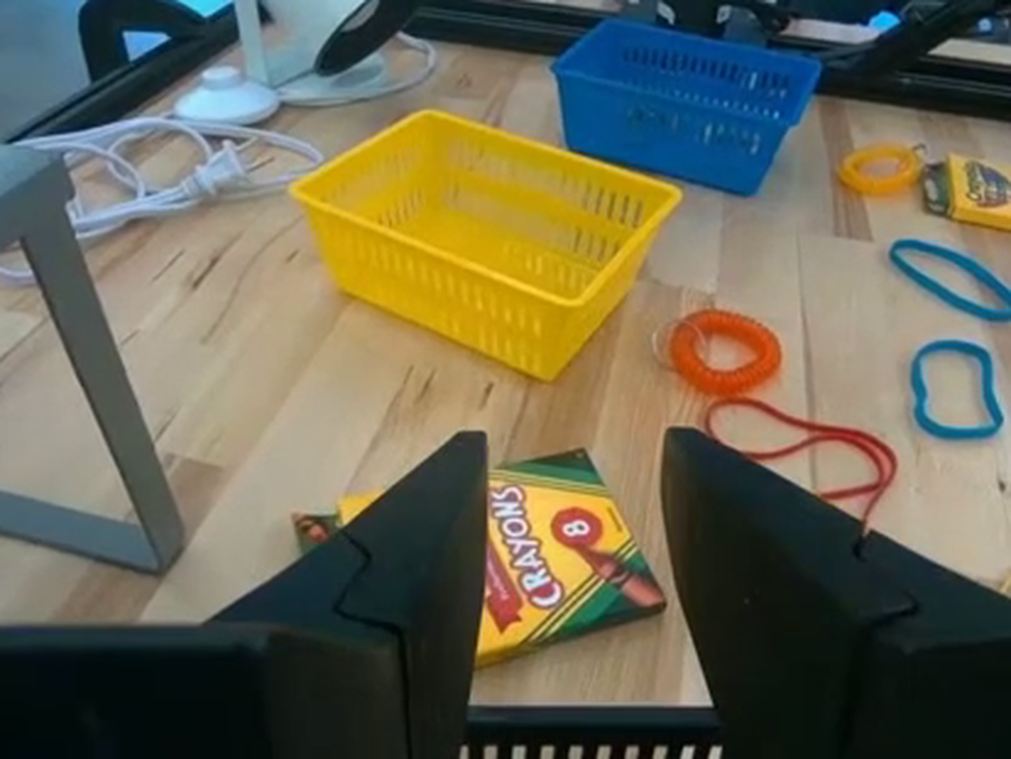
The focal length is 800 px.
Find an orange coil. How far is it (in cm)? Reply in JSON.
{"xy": [711, 321], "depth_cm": 38.7}
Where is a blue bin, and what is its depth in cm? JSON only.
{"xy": [684, 106], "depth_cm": 46.7}
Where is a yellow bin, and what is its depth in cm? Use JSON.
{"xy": [483, 231], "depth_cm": 44.0}
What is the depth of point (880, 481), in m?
0.319
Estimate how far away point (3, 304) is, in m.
0.376
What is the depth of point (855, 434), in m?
0.337
